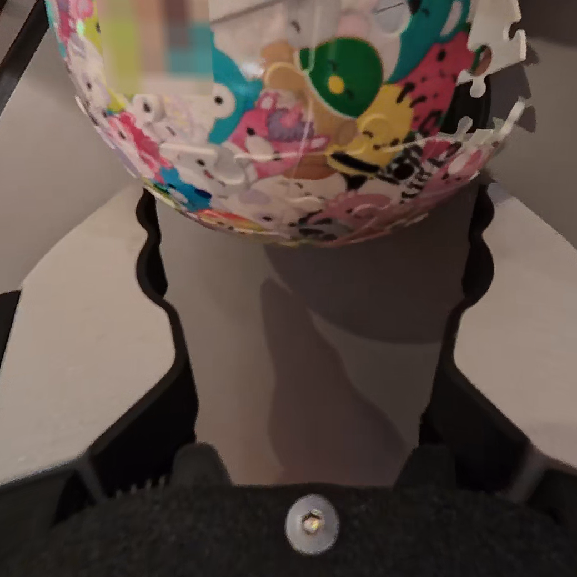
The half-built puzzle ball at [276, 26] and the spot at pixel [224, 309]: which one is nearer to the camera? the half-built puzzle ball at [276, 26]
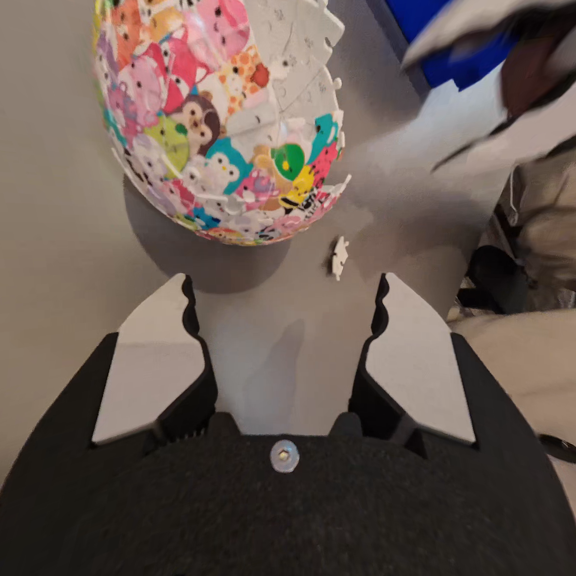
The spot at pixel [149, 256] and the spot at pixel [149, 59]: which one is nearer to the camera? the spot at pixel [149, 59]
